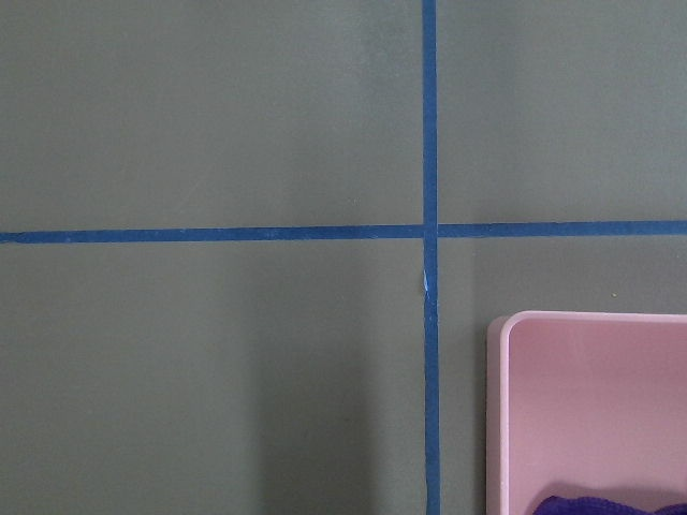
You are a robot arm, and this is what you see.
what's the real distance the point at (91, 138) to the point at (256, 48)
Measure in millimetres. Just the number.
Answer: 154
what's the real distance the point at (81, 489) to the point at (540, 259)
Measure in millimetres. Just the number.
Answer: 397
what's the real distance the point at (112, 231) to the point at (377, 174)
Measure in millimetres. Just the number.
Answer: 218
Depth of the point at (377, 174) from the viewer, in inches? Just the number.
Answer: 14.8
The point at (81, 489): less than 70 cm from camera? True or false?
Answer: True
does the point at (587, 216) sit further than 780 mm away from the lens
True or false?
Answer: False
